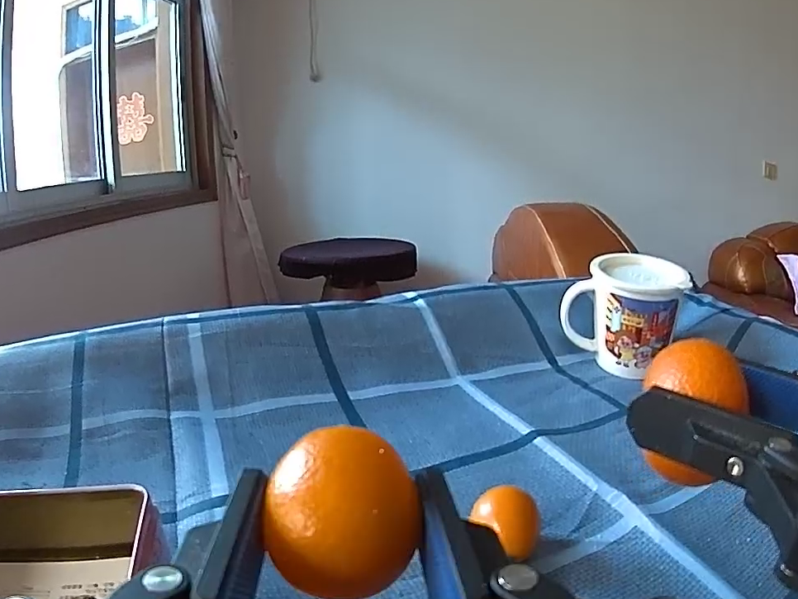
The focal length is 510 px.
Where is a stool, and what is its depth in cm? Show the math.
Pixel: (352, 264)
Edges: (280, 270), (416, 267)
Span in the image = sqrt((416 - 280)^2 + (270 - 267)^2) = 136 px
True span: about 57.8 cm
Distance from the camera = focal length * true span / span in the image = 510 * 57.8 / 136 = 216.8 cm
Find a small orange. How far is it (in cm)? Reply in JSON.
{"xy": [343, 514], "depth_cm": 9.6}
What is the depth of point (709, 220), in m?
2.074
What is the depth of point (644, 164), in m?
2.077
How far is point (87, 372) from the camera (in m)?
0.376
